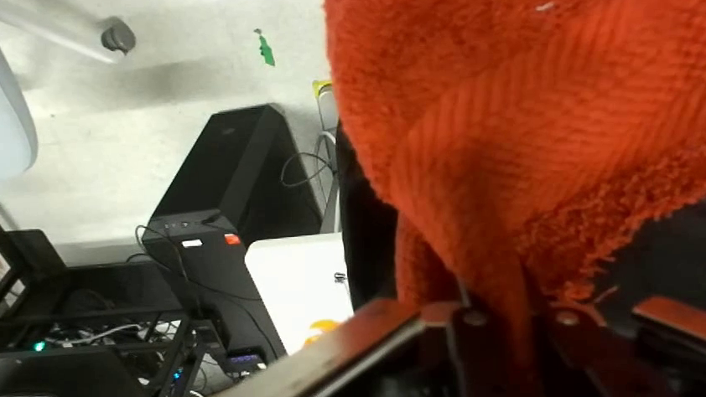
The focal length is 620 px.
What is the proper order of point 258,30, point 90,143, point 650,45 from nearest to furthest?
point 650,45 < point 258,30 < point 90,143

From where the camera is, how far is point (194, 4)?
148.5 centimetres

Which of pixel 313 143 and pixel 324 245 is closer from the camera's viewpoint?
pixel 324 245

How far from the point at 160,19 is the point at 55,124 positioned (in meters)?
0.479

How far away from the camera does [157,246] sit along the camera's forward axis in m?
1.313

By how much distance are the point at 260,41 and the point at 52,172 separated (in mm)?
802

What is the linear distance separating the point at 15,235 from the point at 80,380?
89.5 cm

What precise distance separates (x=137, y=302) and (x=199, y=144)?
75.9 cm

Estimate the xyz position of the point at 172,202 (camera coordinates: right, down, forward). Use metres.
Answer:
(-0.379, 0.009, 1.320)

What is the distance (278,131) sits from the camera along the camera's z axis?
1583 millimetres

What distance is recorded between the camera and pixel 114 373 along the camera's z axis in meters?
1.308

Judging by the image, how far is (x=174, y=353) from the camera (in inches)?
58.22

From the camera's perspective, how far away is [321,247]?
1025mm

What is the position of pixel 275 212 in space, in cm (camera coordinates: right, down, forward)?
(-18.2, 3.4, 146.4)

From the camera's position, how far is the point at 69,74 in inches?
64.76

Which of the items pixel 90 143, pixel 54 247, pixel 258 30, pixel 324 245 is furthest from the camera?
pixel 54 247

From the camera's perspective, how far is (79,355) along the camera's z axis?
1291 mm

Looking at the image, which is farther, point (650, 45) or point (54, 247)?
point (54, 247)

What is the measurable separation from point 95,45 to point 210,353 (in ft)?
2.572

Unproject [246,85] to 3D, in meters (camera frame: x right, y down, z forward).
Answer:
(-0.267, -0.285, 1.585)

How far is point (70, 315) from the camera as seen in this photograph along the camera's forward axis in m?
1.985

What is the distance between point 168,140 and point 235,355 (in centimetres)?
62.6
